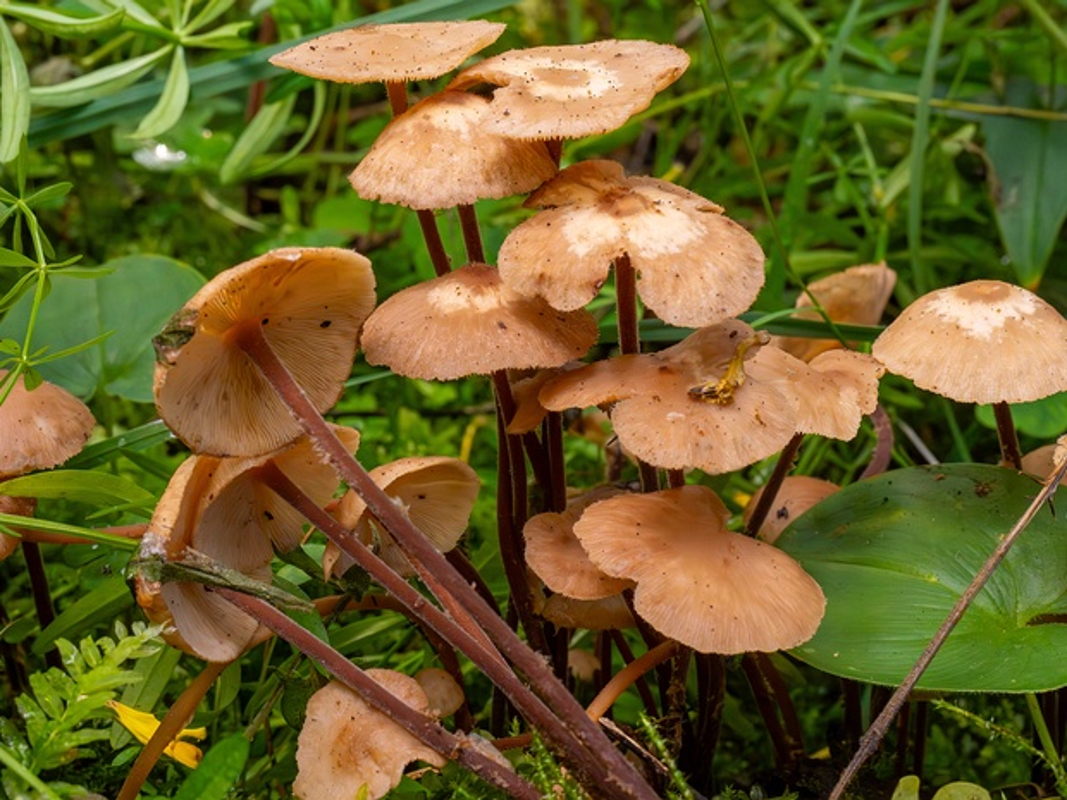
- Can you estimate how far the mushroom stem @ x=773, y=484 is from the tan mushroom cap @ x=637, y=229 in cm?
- 4.9 cm
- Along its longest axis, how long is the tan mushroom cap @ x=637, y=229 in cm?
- 3.3 cm
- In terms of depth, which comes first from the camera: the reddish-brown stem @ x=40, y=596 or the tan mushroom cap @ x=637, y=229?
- the tan mushroom cap
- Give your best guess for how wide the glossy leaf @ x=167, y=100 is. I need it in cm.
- 0.5 cm
